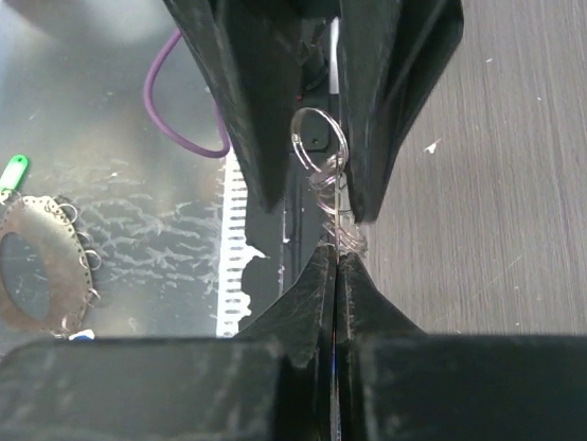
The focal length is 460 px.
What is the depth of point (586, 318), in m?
0.433
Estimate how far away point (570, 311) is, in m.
0.437
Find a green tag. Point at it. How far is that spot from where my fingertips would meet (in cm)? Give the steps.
Where the fingertips would meet: at (336, 261), depth ≈ 14.9 cm
Green tag: at (16, 168), depth ≈ 54.3 cm
Ahead = object depth - fingertip depth = 54.3 - 14.9 = 39.4 cm
Right of the fingertips ≈ -39.2 cm
Down from the fingertips ≈ -6.4 cm
Straight-line distance = sqrt(ahead^2 + right^2 + down^2) = sqrt(39.4^2 + (-39.2)^2 + (-6.4)^2) = 55.9 cm
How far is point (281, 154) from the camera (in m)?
0.168
